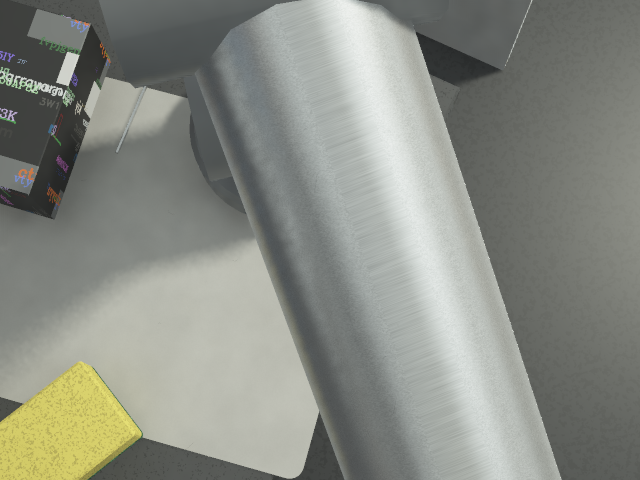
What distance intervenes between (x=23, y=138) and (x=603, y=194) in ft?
2.909

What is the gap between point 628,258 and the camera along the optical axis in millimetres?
1480

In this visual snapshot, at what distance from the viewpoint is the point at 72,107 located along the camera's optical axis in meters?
0.843

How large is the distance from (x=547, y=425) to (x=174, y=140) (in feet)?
2.416

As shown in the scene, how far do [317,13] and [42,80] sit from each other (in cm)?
49.6

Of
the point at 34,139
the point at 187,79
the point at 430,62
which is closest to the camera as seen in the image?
the point at 187,79

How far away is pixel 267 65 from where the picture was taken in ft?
1.213

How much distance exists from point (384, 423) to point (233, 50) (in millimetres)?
133

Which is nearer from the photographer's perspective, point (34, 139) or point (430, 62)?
point (34, 139)

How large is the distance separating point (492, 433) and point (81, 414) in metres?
0.473

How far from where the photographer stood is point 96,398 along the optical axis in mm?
815

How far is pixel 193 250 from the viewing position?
0.873 m

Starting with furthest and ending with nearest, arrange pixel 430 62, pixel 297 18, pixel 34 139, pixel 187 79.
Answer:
pixel 430 62, pixel 34 139, pixel 187 79, pixel 297 18

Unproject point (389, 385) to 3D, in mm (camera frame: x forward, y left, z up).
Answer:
(392, -23, -48)

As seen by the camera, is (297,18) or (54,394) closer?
(297,18)

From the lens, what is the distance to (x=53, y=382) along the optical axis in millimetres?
818

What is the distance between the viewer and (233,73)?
1.235 ft

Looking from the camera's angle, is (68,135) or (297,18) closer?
(297,18)

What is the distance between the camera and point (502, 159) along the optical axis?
1.508 m

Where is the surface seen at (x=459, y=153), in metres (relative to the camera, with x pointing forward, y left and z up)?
(1.510, -0.179, 0.111)

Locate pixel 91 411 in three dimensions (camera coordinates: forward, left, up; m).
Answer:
(0.813, 0.157, -0.118)

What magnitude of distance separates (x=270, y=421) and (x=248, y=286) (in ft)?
0.327

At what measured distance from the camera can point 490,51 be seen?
1493 millimetres
